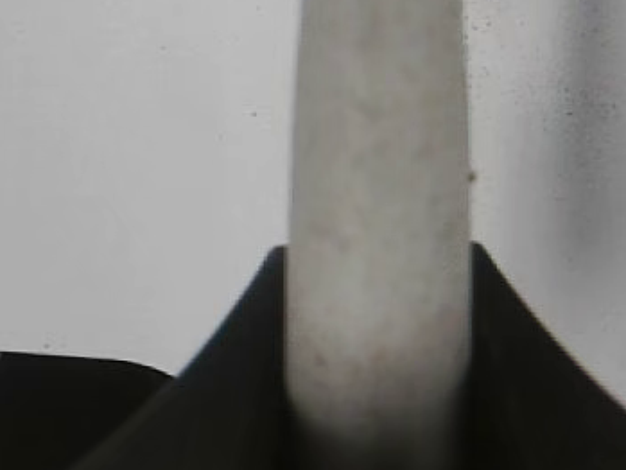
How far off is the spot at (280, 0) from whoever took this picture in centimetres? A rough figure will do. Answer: 26 centimetres.
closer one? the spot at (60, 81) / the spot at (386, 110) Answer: The spot at (386, 110).
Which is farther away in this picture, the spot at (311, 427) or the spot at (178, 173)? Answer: The spot at (178, 173).
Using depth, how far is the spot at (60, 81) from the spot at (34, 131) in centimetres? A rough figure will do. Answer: 2 centimetres.
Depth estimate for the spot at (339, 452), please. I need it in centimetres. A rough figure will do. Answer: 9 centimetres.
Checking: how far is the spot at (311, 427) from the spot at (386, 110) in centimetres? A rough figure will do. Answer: 3 centimetres.
